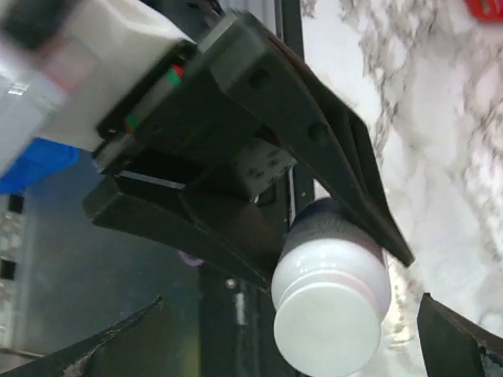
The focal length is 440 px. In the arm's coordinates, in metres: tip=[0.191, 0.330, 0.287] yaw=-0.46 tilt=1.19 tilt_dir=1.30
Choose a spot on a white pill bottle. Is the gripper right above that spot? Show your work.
White pill bottle: pixel (329, 291)
Spot straight below the gripper: (305, 312)
Gap right in the image ≈ 0.010 m
Gap up in the image ≈ 0.007 m
Image right, in the arm's axes = (cos(yaw), sin(yaw)) = (cos(-0.46), sin(-0.46)) = (0.896, -0.444)
Image up, in the arm's axes = (-sin(yaw), cos(yaw)) = (0.444, 0.896)
Move = gap right × image right + gap up × image up = 0.010 × (0.896, -0.444) + 0.007 × (0.444, 0.896) = (0.012, 0.002) m
New position = tip + move = (0.191, 0.330) + (0.012, 0.002) = (0.203, 0.332) m
Distance to move = √(0.012² + 0.002²) = 0.012 m
Lined up (within 0.02 m)? 0.012 < 0.02, so yes
